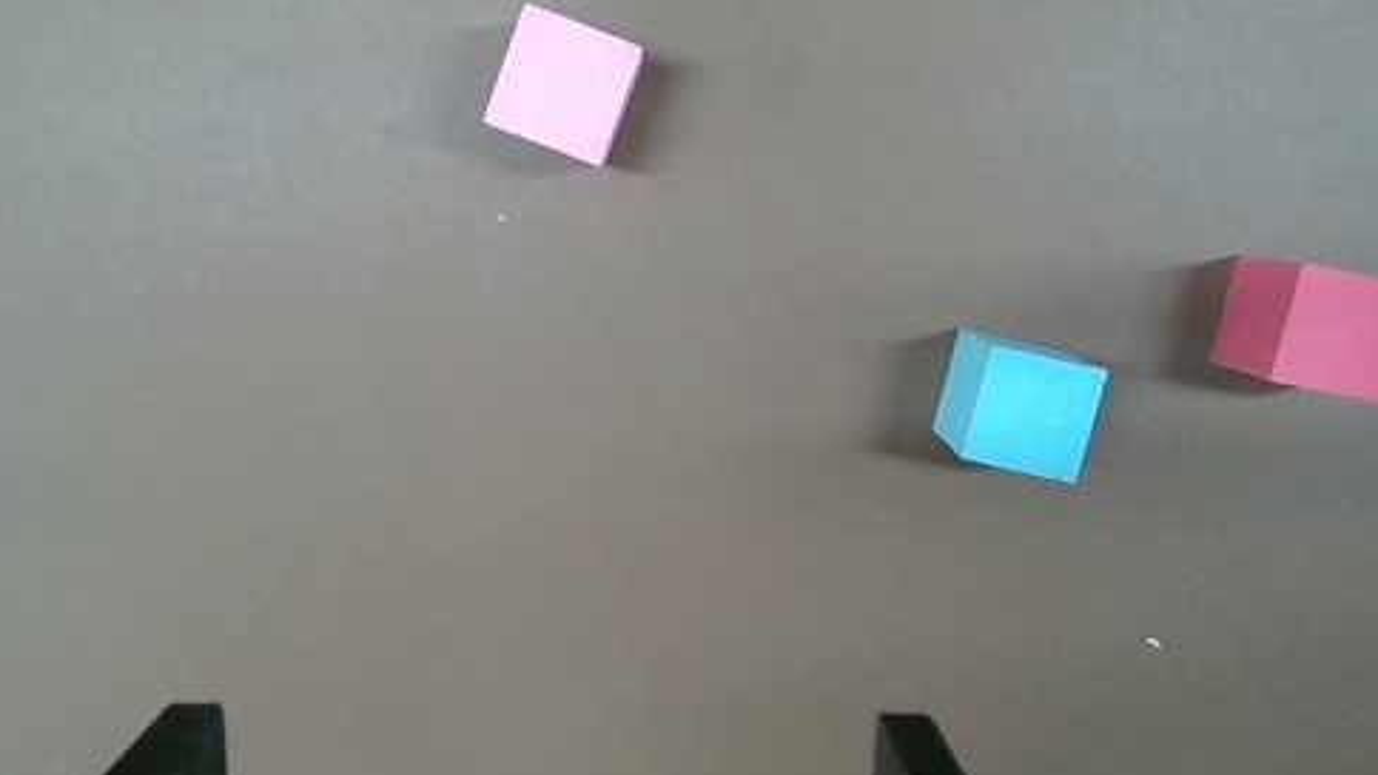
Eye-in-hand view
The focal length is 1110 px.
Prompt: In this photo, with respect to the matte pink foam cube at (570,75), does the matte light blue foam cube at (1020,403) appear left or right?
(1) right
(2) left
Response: (1) right

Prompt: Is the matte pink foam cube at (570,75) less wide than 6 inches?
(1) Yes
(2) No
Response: (1) Yes

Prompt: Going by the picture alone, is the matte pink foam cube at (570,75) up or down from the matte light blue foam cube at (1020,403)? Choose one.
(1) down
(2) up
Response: (2) up

